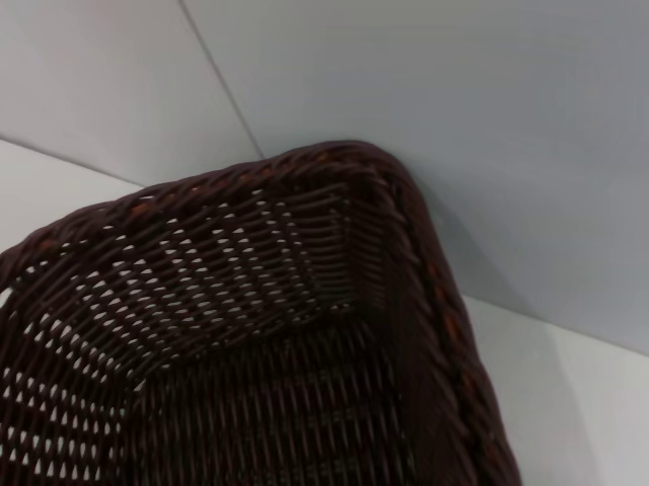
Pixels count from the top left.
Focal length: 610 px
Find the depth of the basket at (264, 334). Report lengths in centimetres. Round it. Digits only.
32
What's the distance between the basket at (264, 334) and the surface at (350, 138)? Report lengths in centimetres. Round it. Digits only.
13
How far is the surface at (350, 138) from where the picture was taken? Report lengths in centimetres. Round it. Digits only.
24
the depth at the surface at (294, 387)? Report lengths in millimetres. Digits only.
303
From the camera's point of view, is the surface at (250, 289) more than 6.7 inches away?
Yes
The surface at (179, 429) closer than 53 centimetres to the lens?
Yes
